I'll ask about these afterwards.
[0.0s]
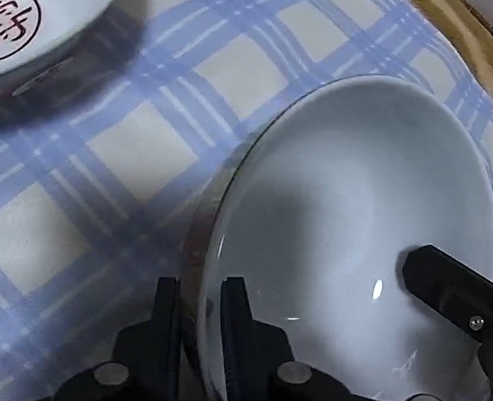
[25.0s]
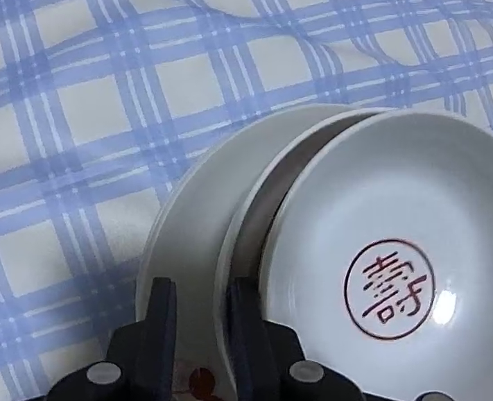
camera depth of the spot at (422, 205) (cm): 15.8
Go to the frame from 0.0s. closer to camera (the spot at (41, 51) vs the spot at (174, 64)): spot at (41, 51)
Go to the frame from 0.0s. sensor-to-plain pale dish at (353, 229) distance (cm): 15.0
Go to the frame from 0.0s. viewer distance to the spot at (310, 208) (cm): 14.2
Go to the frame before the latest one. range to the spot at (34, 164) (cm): 13.0
